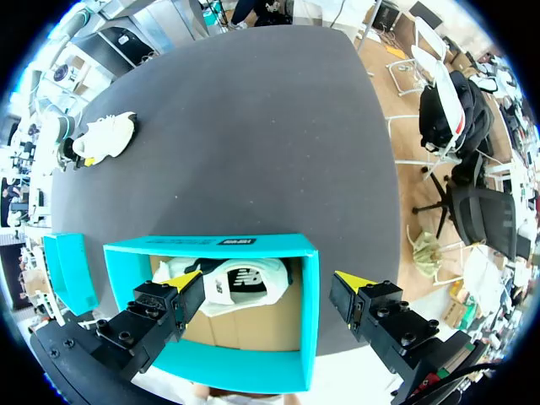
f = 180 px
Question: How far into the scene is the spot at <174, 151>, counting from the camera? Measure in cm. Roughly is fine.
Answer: Approximately 36 cm.

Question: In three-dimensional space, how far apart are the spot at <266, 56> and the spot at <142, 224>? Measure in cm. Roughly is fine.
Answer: approx 54 cm

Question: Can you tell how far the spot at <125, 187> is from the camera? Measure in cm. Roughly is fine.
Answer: Close to 37 cm.

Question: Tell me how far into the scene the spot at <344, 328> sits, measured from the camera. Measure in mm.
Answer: That's 322 mm.

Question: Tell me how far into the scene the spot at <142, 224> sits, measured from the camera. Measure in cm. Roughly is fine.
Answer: Estimated at 36 cm.

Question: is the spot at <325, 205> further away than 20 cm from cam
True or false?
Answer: True.

